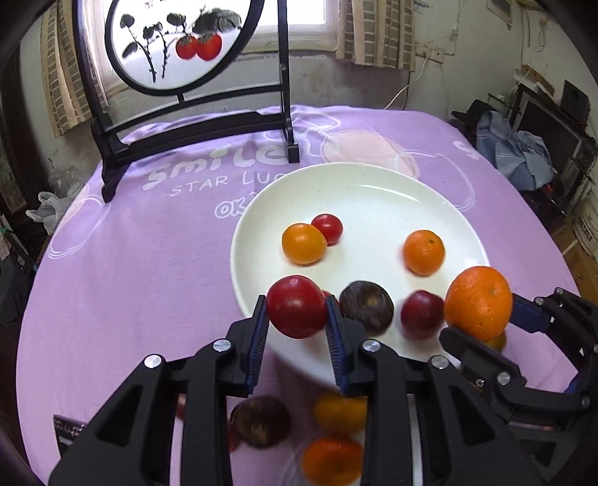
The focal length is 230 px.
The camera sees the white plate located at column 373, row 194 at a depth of 0.266 meters.
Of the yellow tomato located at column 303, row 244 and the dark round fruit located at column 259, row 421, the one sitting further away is the yellow tomato.
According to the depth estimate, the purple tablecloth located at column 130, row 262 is 0.218 meters from the camera.
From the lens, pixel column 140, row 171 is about 0.347 meters away.
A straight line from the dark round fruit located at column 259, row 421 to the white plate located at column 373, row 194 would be 0.261 meters long.
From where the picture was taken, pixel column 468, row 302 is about 0.092 meters away.
